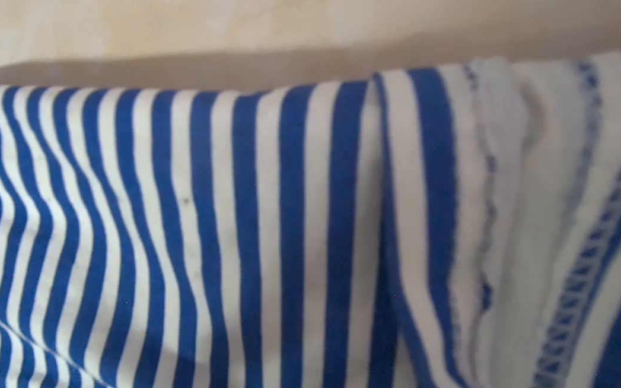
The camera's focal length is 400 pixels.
Input: How far from the camera would you say pixel (390, 259) is (meters)?
Output: approximately 0.084 meters
Input: Determine the additional camera distance of pixel (9, 12) over pixel (438, 264). (in meters)
Output: approximately 0.023 meters
Input: I'd like to know the distance between pixel (390, 259) and pixel (130, 291). (in meters)
Output: approximately 0.067 meters
Input: How far does pixel (357, 133) lie from the point of view of this shot (meters)?
Output: approximately 0.085 meters
Input: Find the distance between pixel (9, 12) and pixel (31, 305). (in meters)
Output: approximately 0.083 meters
Input: What distance is there between pixel (357, 133) and pixel (438, 264) (meters)?
Output: approximately 0.028 meters
Input: Say the depth of pixel (101, 364). (in meters)
Output: approximately 0.099 meters
